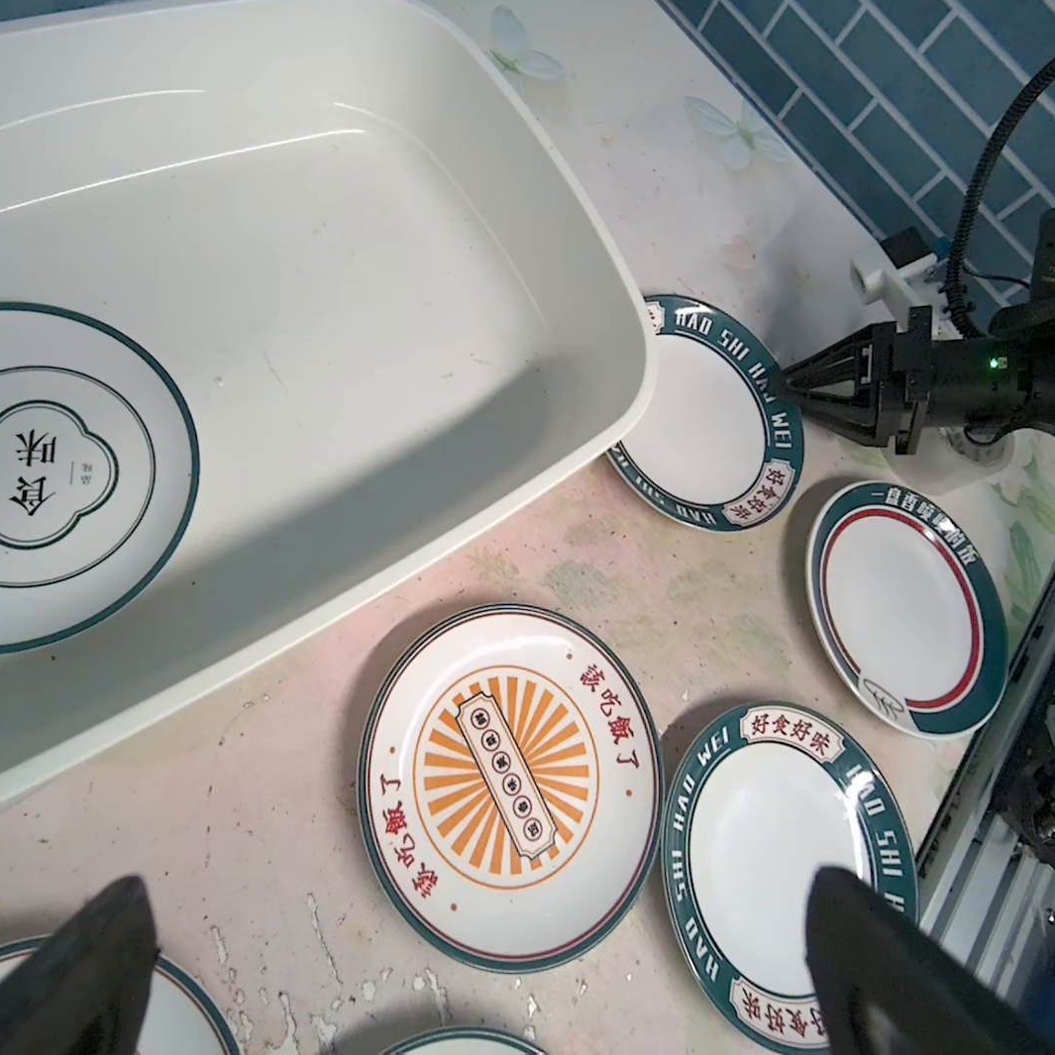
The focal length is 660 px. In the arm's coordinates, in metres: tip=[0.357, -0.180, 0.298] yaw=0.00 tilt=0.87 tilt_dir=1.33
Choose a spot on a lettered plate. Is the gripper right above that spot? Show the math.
Lettered plate: pixel (783, 804)
Where the gripper would land: (316, 827)
Error right in the picture ~ 0.293 m
Error up in the picture ~ 0.007 m
Picture right, in the arm's axes = (cos(yaw), sin(yaw)) = (cos(0.00), sin(0.00)) = (1.000, 0.000)
Picture up, in the arm's axes = (-sin(yaw), cos(yaw)) = (0.000, 1.000)
Move = error right * picture right + error up * picture up = 0.293 * (1.000, 0.000) + 0.007 * (0.000, 1.000) = (0.293, 0.007) m
Target = tip + move = (0.357, -0.180) + (0.293, 0.007) = (0.650, -0.173) m
Length of the move = sqrt(0.293**2 + 0.007**2) = 0.293 m
Lined up (within 0.02 m)? 0.293 >= 0.02, so no
